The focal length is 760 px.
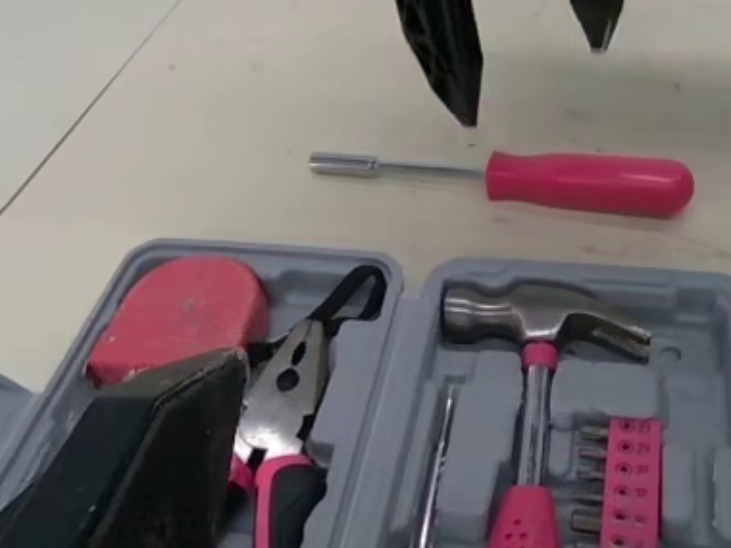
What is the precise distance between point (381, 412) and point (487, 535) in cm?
5.1

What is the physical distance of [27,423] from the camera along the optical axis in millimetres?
271

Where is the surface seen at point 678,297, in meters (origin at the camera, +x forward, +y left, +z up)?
(0.260, -0.112, -0.008)

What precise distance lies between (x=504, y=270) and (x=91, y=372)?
0.16 m

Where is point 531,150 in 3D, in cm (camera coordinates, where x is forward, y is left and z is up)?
(35.8, -8.0, 5.8)

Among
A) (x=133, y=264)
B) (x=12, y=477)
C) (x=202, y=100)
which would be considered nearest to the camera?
(x=12, y=477)

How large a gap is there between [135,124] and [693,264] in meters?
0.30

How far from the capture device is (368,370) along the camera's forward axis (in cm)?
26.1

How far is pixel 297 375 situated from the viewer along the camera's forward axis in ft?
0.89

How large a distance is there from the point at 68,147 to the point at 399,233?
8.03 inches

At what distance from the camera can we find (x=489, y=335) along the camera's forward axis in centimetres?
27.1

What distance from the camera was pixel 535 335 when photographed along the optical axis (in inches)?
10.15

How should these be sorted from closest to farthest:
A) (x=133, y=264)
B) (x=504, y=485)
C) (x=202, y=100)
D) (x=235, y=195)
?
(x=504, y=485) → (x=133, y=264) → (x=235, y=195) → (x=202, y=100)

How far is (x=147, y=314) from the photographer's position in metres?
0.30

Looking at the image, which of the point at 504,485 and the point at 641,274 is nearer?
the point at 504,485

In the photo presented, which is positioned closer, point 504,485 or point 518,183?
point 504,485

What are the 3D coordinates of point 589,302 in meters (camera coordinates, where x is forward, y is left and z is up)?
(0.261, -0.079, -0.010)

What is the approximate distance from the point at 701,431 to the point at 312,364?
0.13m

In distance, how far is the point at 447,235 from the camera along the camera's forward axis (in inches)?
13.02

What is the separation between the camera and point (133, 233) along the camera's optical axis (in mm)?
369

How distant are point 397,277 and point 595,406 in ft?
0.29

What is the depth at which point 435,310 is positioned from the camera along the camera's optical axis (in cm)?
27.2

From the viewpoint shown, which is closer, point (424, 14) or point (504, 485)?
point (504, 485)
